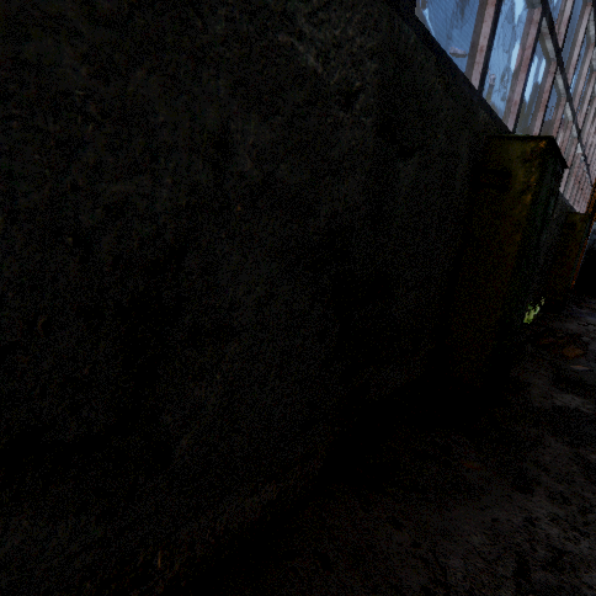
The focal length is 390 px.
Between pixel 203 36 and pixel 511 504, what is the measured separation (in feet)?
9.79

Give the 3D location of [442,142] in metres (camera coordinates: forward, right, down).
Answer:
(2.58, 0.96, -1.00)

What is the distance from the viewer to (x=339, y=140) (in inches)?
68.8

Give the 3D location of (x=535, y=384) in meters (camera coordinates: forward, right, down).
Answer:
(4.59, 2.97, 1.10)

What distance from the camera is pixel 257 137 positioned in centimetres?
140

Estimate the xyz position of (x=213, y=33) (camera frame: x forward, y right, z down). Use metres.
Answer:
(1.20, -0.23, -0.74)

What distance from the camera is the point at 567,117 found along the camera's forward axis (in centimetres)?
660

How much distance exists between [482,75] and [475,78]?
0.18ft

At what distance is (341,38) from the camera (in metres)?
1.62

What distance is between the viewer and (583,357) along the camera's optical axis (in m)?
5.81

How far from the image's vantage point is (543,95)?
4794mm

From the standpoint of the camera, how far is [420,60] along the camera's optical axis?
212cm

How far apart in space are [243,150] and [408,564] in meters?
2.11

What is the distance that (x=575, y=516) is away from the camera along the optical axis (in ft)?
7.73

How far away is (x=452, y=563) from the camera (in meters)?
1.94
